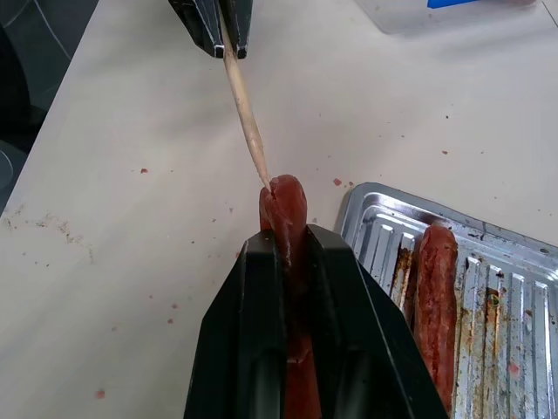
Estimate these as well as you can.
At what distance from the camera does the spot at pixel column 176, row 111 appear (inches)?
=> 8.8
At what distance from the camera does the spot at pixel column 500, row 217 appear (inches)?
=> 8.4
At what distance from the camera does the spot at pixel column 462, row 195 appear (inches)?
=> 8.6
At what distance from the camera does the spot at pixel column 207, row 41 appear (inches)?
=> 4.7
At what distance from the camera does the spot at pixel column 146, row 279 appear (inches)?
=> 6.8
